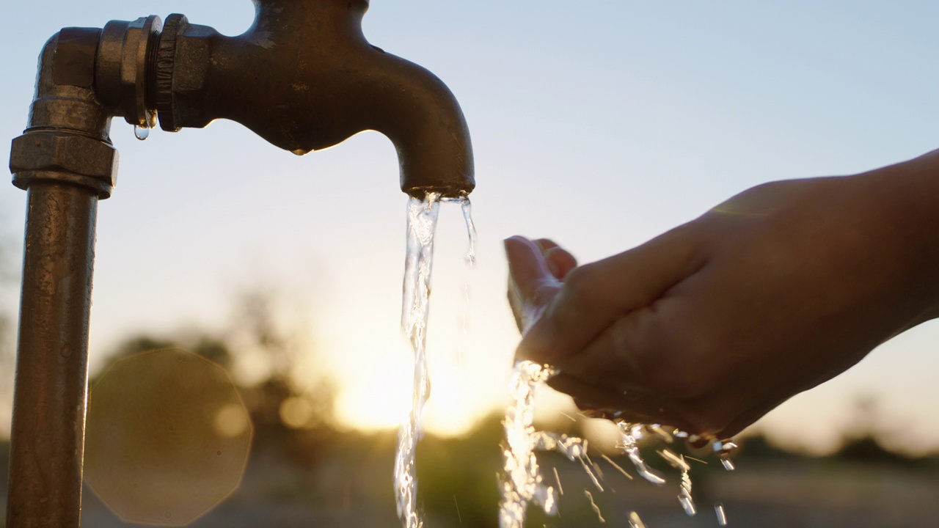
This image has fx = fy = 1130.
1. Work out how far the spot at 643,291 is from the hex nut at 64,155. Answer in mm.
From the spot at 643,291 to the hex nut at 64,155 it is 184 mm.
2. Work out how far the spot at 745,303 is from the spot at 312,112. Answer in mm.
From the spot at 745,303 to the spot at 312,112 it is 161 mm.
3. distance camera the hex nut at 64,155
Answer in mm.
Along the camera's viewing axis, the hex nut at 64,155 is 348 mm out.
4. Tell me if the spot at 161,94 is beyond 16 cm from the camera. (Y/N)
Y
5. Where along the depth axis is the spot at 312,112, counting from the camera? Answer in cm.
The depth of the spot at 312,112 is 37.0 cm.
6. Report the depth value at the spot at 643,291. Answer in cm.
Along the camera's viewing axis, the spot at 643,291 is 28.7 cm out.
